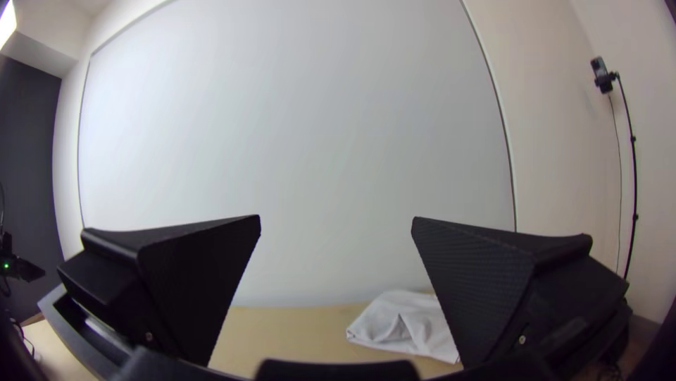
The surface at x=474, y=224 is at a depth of 62cm.
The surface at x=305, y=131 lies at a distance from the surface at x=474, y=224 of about 56cm.
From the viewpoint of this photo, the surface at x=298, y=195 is 63cm away.
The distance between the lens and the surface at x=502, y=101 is 62cm.
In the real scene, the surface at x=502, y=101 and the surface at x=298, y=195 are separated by 68cm, point to point.
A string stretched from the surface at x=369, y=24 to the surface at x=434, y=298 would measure 76cm.
